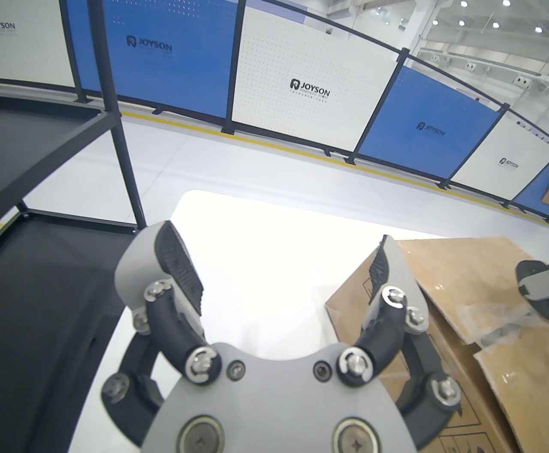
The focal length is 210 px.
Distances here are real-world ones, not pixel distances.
**Distance, point (396, 245) to point (204, 65)?**
roughly 234 cm

**How much distance separates the camera from point (405, 197)?**
roughly 219 cm

**Could you figure out which of point (204, 65) and point (307, 217) is farther away?**
point (204, 65)

**Roughly how far is point (374, 16) from point (406, 238) in the actual scene?**
roughly 413 cm

**Point (396, 245) or point (406, 238): which one is farther away from the camera?**
point (406, 238)

